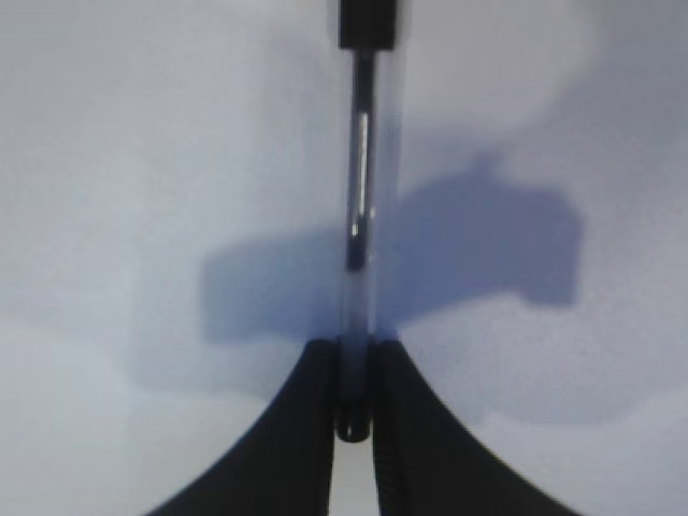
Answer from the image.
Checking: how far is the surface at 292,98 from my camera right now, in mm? 104 millimetres
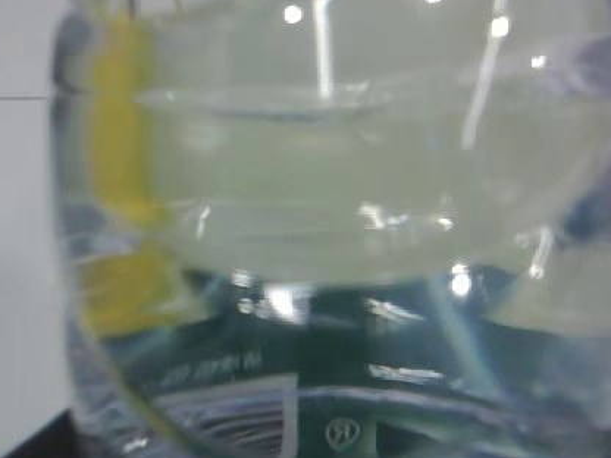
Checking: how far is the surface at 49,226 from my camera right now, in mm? 321 millimetres
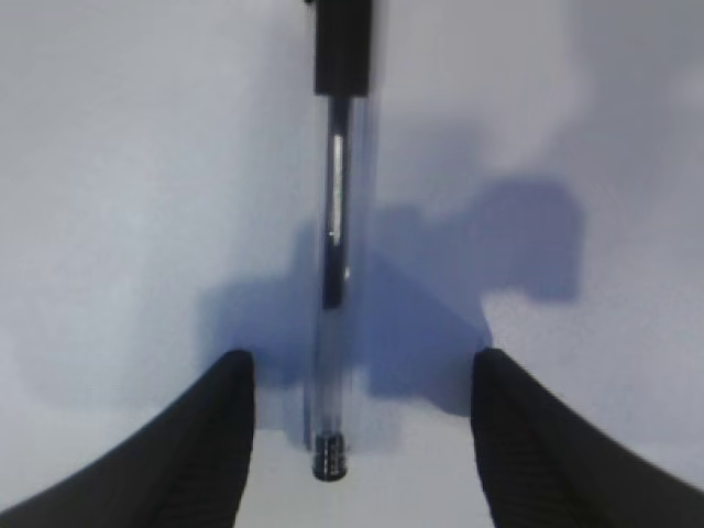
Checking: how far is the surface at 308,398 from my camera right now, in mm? 124 millimetres
